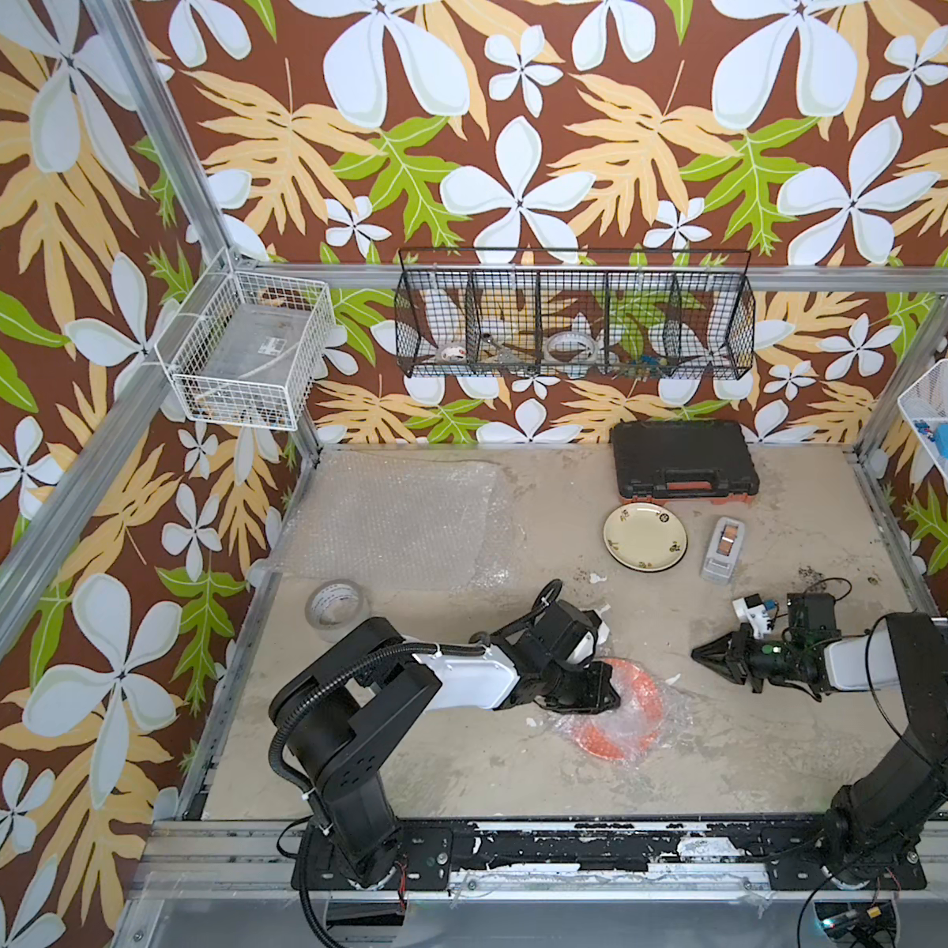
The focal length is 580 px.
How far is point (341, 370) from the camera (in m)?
1.119
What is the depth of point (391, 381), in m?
1.142
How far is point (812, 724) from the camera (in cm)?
87.3
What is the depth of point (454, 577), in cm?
99.2
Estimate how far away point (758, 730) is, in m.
0.863
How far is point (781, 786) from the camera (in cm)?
82.2
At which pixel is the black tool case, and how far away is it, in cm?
(654, 459), 117.8 cm
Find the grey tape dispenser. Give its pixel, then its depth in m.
(719, 564), 1.015 m
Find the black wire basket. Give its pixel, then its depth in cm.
(479, 313), 100.0 cm
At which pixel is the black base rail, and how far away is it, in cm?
(797, 855), 75.5 cm
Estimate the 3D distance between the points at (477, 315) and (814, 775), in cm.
89.0
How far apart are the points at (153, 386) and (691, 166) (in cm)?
78.5
